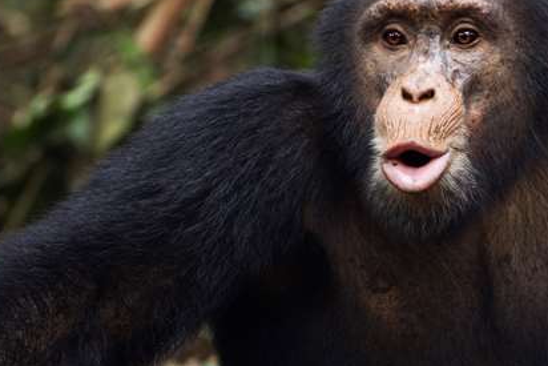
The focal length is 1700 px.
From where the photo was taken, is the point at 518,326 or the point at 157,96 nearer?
the point at 518,326

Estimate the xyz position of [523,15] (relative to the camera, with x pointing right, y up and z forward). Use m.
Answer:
(0.75, 0.51, 5.12)

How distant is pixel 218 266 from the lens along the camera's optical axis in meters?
4.92

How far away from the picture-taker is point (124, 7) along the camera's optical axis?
9.62 m

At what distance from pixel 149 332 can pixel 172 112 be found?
726 mm

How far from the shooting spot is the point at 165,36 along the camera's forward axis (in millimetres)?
9302

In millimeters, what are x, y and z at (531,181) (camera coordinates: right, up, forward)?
(778, 6, 5106)

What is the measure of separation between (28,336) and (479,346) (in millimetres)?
1289

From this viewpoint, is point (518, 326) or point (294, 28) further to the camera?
point (294, 28)

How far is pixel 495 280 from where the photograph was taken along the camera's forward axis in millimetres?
5023

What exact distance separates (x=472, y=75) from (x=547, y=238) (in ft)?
1.81

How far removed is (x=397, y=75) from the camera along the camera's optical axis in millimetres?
4921

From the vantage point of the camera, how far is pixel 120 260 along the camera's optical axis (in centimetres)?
484

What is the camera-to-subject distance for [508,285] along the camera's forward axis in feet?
16.4

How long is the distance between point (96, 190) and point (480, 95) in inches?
45.4

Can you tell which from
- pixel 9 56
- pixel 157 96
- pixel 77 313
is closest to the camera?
pixel 77 313

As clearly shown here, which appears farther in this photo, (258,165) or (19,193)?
(19,193)

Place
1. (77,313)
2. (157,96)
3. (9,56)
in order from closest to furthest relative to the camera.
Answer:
(77,313) < (157,96) < (9,56)

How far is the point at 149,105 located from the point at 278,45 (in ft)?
2.60

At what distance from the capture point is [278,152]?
504cm

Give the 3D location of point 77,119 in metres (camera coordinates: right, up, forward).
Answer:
(-1.00, 0.32, 8.84)

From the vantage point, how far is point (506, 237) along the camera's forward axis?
16.6ft

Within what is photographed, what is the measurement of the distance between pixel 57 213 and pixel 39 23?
6.33 m
